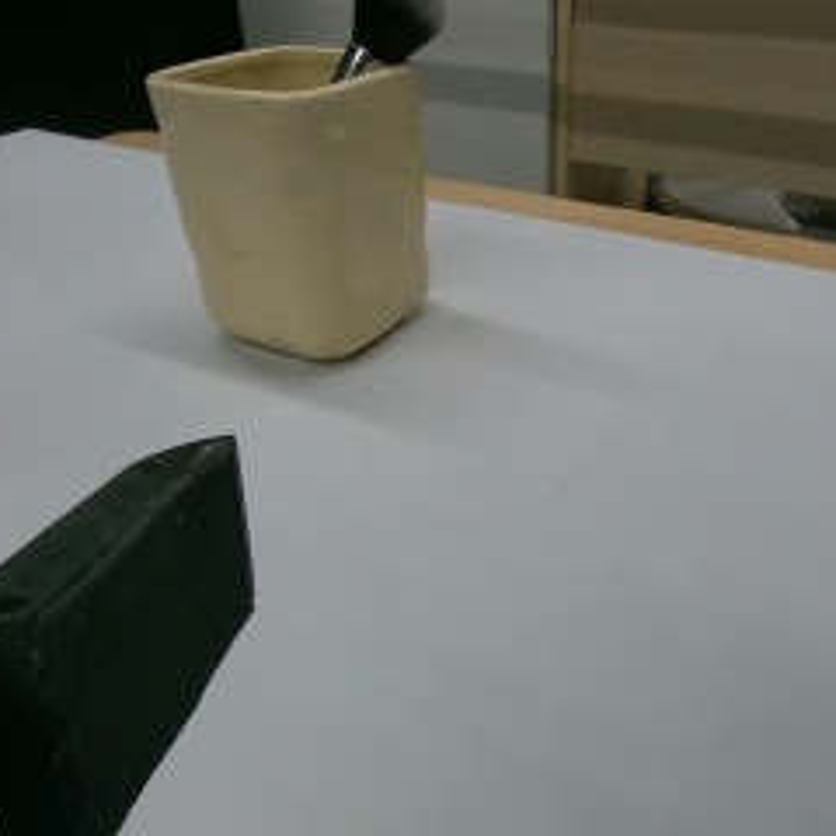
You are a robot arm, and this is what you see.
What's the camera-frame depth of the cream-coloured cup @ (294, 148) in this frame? Around 265 millimetres.
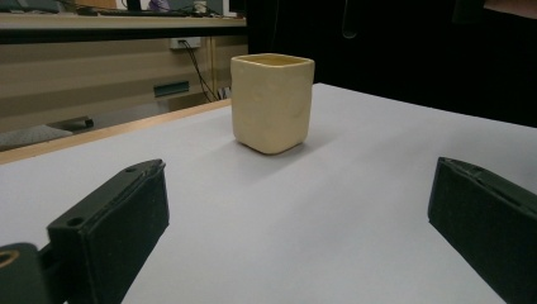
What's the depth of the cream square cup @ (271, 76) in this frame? Around 293 millimetres.
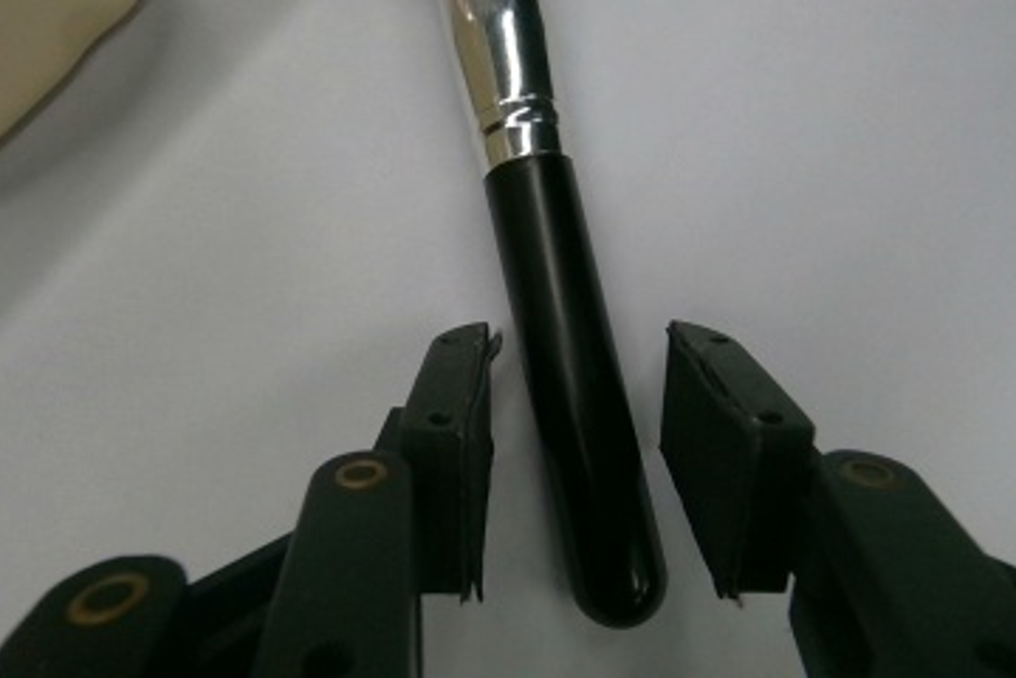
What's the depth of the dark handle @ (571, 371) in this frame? Around 87 millimetres.
